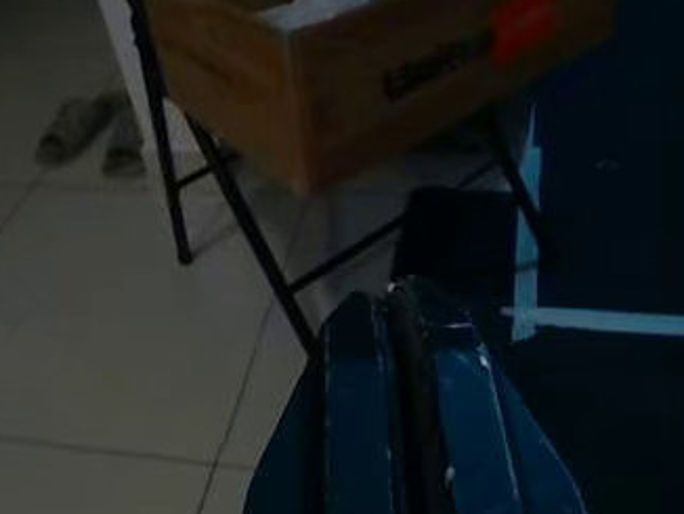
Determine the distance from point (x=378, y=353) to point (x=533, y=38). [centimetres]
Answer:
It's about 87.2 centimetres.
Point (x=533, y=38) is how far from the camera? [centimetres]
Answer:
Its depth is about 89.6 centimetres.
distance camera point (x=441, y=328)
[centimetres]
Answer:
The depth is 9.2 centimetres.
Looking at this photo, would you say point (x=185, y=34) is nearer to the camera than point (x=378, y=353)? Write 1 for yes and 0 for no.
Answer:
0
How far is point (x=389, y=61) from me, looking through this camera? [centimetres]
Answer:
I'd say 79.0 centimetres.
